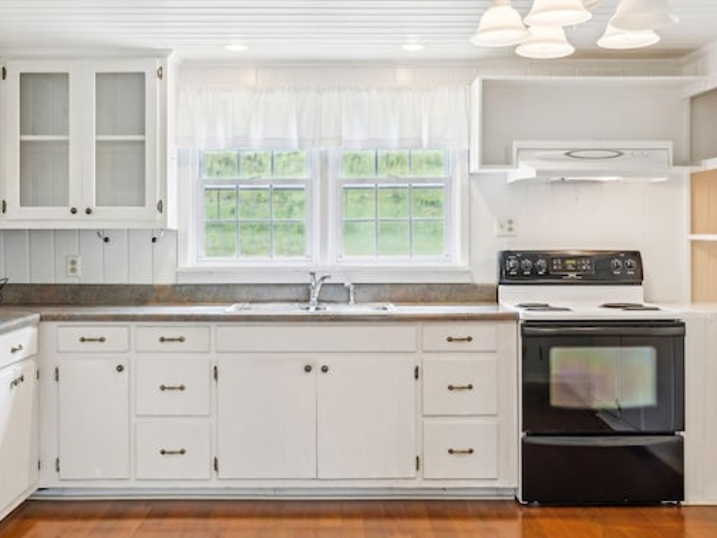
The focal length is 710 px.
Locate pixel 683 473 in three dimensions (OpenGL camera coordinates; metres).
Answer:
(1.50, -0.94, -3.32)

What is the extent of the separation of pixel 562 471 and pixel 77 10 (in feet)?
9.66

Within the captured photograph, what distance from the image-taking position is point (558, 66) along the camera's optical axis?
12.6 feet

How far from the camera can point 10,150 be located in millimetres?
3521

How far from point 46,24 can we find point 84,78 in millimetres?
371

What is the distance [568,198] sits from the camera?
3.86m

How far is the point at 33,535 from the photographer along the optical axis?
296 centimetres

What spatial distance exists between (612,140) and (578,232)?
0.52 m

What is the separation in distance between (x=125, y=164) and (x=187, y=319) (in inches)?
35.2

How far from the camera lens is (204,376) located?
10.9ft

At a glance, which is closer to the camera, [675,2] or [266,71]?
[675,2]

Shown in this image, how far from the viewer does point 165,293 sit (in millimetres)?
3822

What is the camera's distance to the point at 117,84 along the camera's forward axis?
3.56 m

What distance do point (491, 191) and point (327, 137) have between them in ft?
3.05

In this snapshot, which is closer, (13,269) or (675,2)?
(675,2)

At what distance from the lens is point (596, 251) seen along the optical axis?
12.6 ft

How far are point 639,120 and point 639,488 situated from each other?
1896mm

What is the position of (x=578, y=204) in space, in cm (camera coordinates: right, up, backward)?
(118, 35, -386)

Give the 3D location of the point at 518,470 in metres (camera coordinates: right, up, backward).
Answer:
(0.74, -0.94, -3.33)

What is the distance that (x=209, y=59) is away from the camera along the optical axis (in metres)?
3.78
